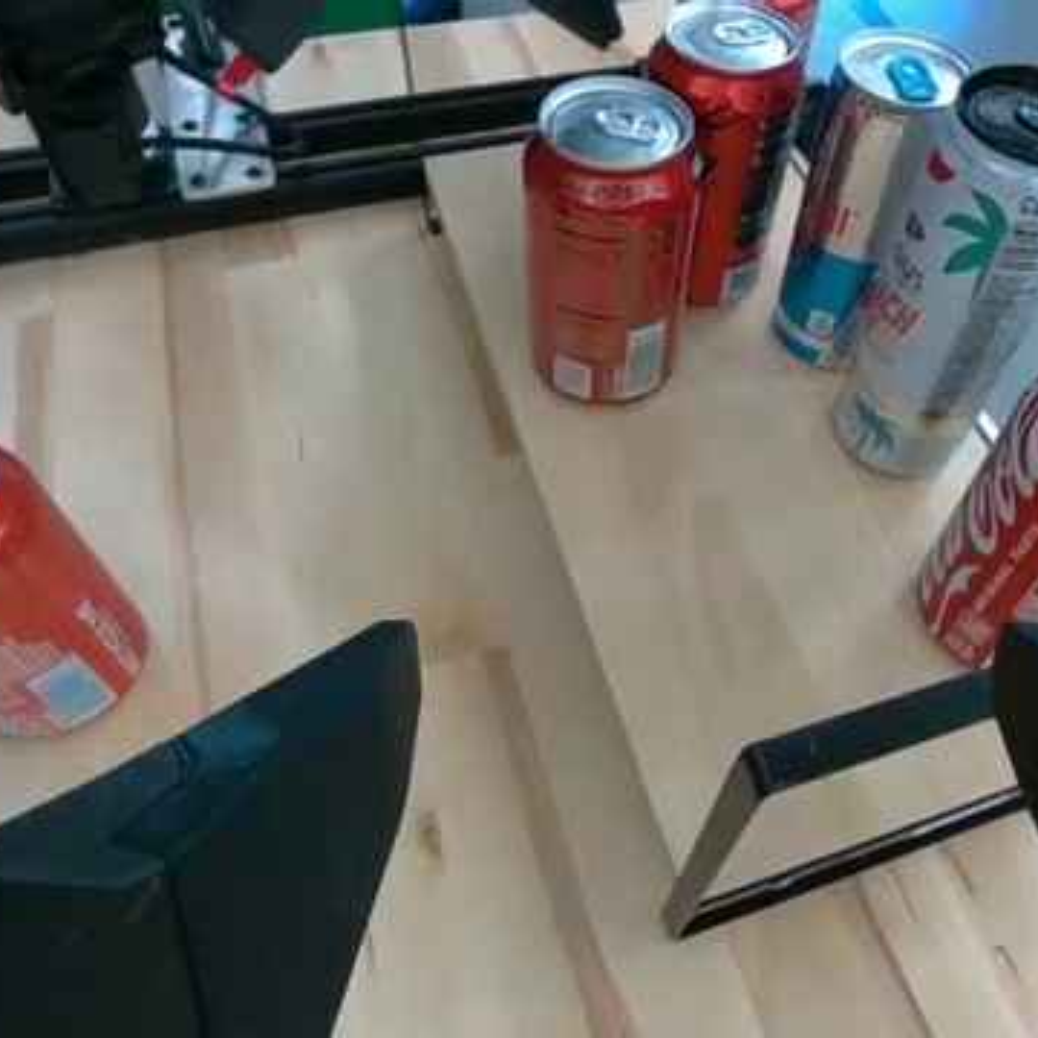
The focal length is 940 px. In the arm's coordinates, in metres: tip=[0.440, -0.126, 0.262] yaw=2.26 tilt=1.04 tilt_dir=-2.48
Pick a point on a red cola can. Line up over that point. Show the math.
Red cola can: at (612, 188)
Going straight down, the gripper lands: below the image
Gap right in the image ~ -0.017 m
Gap up in the image ~ 0.231 m
Image right, in the arm's axes = (cos(yaw), sin(yaw)) = (cos(2.26), sin(2.26)) = (-0.636, 0.772)
Image up, in the arm's axes = (-sin(yaw), cos(yaw)) = (-0.772, -0.636)
Move = gap right * image right + gap up * image up = -0.017 * (-0.636, 0.772) + 0.231 * (-0.772, -0.636) = (-0.168, -0.160) m
Goal = tip + move = (0.440, -0.126) + (-0.168, -0.160) = (0.272, -0.286) m
Length of the move = sqrt((-0.168)**2 + (-0.160)**2) = 0.232 m
Lined up before the move (within 0.02 m)? 0.232 >= 0.02, so no
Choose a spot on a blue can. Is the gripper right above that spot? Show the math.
Blue can: at (901, 70)
Going straight down, the gripper lands: below the image
Gap right in the image ~ 0.085 m
Gap up in the image ~ 0.280 m
Image right, in the arm's axes = (cos(yaw), sin(yaw)) = (cos(2.26), sin(2.26)) = (-0.636, 0.772)
Image up, in the arm's axes = (-sin(yaw), cos(yaw)) = (-0.772, -0.636)
Move = gap right * image right + gap up * image up = 0.085 * (-0.636, 0.772) + 0.280 * (-0.772, -0.636) = (-0.270, -0.112) m
Goal = tip + move = (0.440, -0.126) + (-0.270, -0.112) = (0.170, -0.238) m
Length of the move = sqrt((-0.270)**2 + (-0.112)**2) = 0.292 m
Lined up (within 0.02 m)? 0.292 >= 0.02, so no
